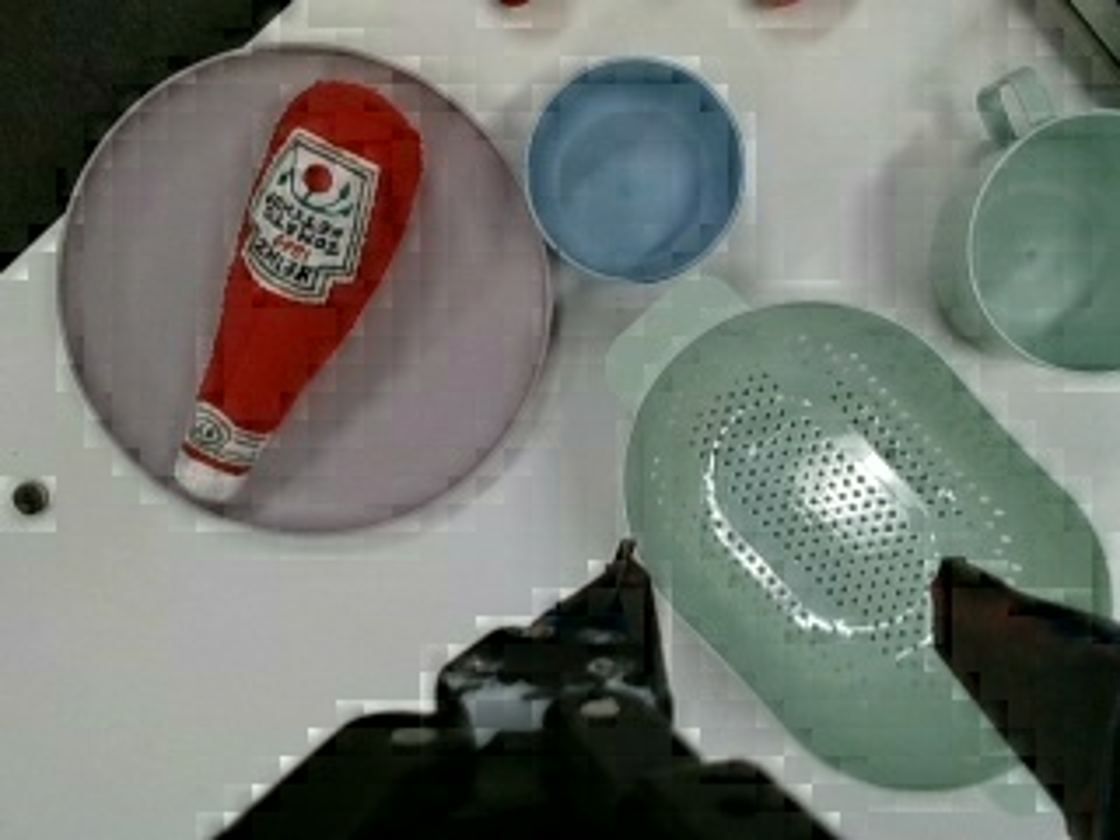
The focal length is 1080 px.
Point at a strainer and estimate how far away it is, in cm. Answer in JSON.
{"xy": [827, 470], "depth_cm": 54.4}
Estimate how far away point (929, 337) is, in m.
0.591
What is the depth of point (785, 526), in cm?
54.7
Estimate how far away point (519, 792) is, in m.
0.105
